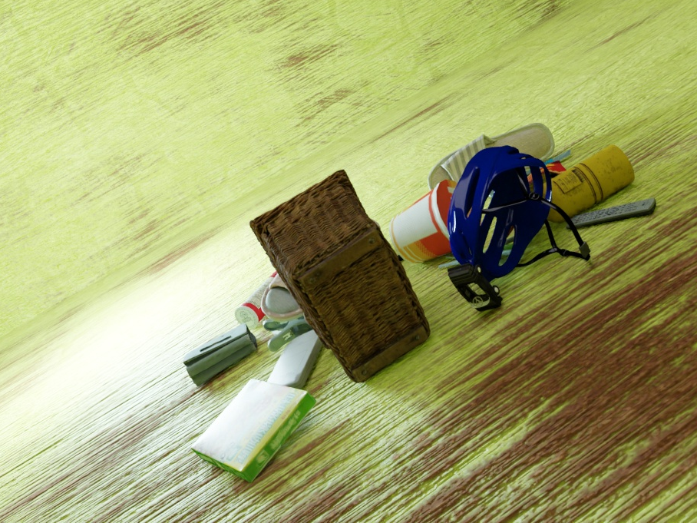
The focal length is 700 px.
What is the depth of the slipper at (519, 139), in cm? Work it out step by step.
Edges: (428, 174), (554, 142)
Real span across the line of sight ≈ 26.1 cm
Span in the image = sqrt((554 - 428)^2 + (174 - 142)^2) = 130 px
Depth = focal length * real span / span in the image = 700 * 26.1 / 130 = 140.5 cm
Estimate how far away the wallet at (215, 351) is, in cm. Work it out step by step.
Edges: (188, 374), (252, 333)
Real span across the line of sight ≈ 13.9 cm
Span in the image = sqrt((252 - 188)^2 + (374 - 333)^2) = 76 px
Depth = focal length * real span / span in the image = 700 * 13.9 / 76 = 128.0 cm
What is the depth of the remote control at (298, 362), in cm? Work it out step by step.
Edges: (313, 329), (285, 385)
Real span across the line of sight ≈ 9.8 cm
Span in the image = sqrt((313 - 285)^2 + (385 - 329)^2) = 63 px
Depth = focal length * real span / span in the image = 700 * 9.8 / 63 = 108.9 cm
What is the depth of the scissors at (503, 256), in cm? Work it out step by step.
Edges: (437, 267), (513, 235)
Real span across the line of sight ≈ 13.4 cm
Span in the image = sqrt((513 - 437)^2 + (267 - 235)^2) = 82 px
Depth = focal length * real span / span in the image = 700 * 13.4 / 82 = 114.4 cm
